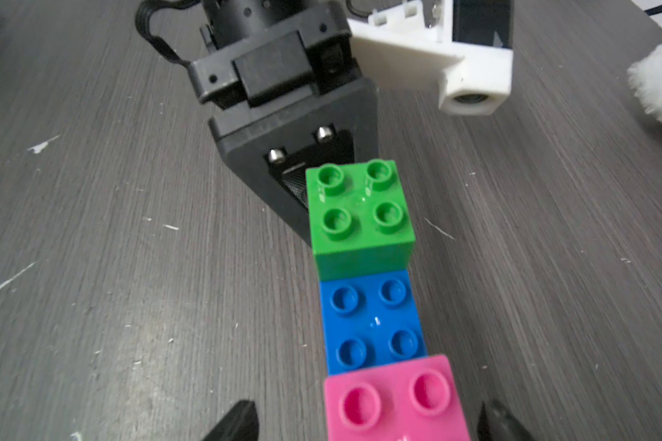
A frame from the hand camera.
What move in the plane perpendicular to the gripper's axis makes the tool tip face the green brick @ (359, 214) head-on? Use a full sentence.

To face the green brick @ (359, 214) head-on, the hand should translate 7 mm left and 46 mm up.

How far should you strafe to line up with the pink brick @ (401, 439)? Use a full sentence.

With respect to the gripper tips, the lateral displacement of the pink brick @ (401, 439) is 5 mm right.

Looking down the gripper's axis, how far ahead of the tips is the green brick @ (359, 214)? Use a full sentence.

Measured along the approach axis, the fingertips are short of the green brick @ (359, 214) by 31 mm.

What is the distance between the camera and the pink brick @ (401, 439)? Use a full sentence.

Along the camera's viewing axis, the pink brick @ (401, 439) is 73 mm out.

